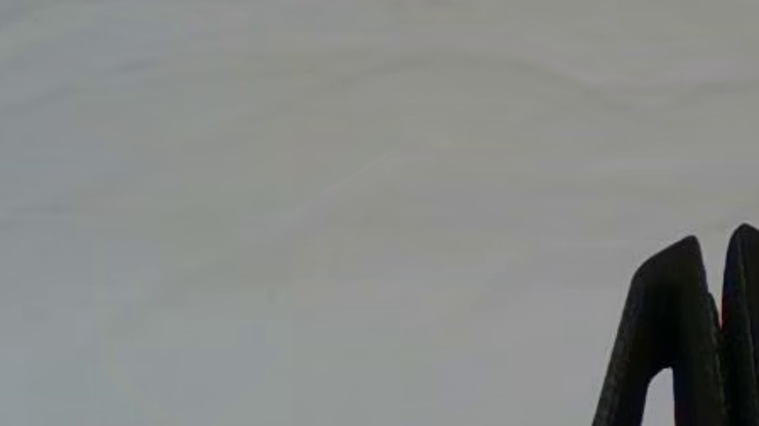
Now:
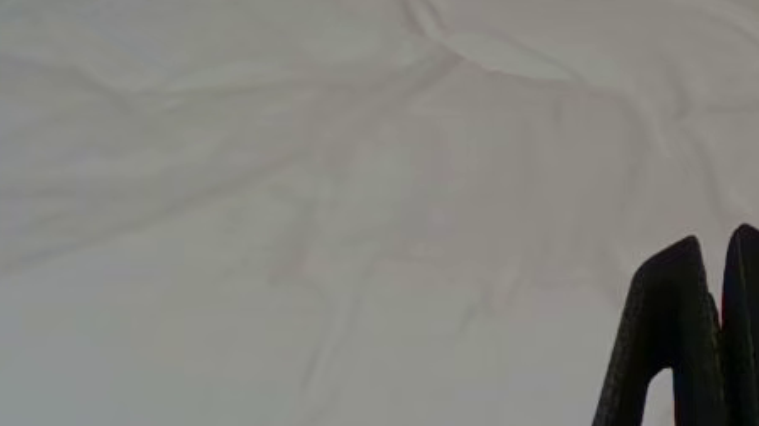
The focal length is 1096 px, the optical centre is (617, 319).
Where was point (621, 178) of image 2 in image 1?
out of view
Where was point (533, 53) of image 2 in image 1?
out of view
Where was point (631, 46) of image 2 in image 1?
out of view
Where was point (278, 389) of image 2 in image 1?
out of view
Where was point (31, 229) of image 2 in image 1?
[598, 232]
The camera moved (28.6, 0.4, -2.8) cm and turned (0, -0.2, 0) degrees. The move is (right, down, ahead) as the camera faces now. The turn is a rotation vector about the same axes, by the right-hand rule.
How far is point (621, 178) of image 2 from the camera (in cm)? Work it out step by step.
Same point in image 1: out of view, so can't triangulate
Depth by eye: about 56.5 cm
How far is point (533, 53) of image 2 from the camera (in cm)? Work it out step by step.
Same point in image 1: out of view, so can't triangulate
Depth by eye: about 66.0 cm
